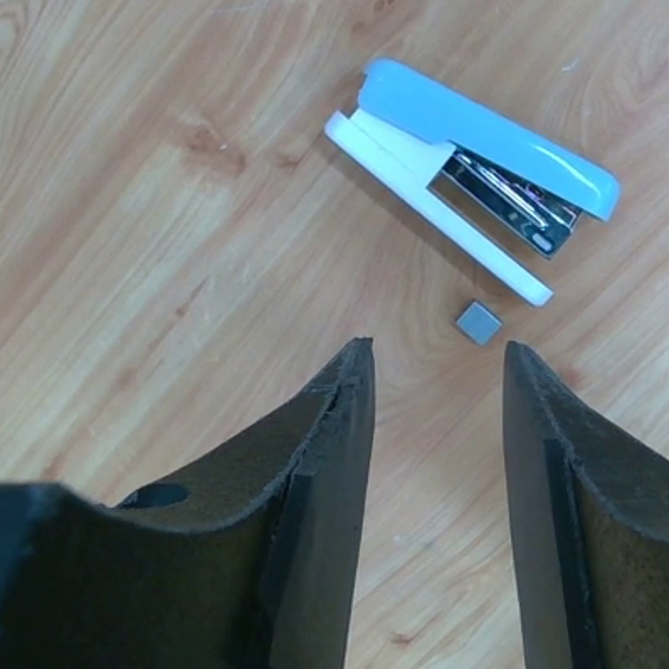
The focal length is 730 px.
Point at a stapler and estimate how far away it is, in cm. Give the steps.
Location: (422, 135)
Edges: (362, 84), (567, 237)
Size in the image = √((567 − 362)² + (237 − 84)²) = 256 px
True size ≈ 9.2 cm
Depth = focal length × true size / size in the image = 730 × 9.2 / 256 = 26.2 cm
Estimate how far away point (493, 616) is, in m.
0.308
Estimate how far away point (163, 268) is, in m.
0.298
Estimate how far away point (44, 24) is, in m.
0.290
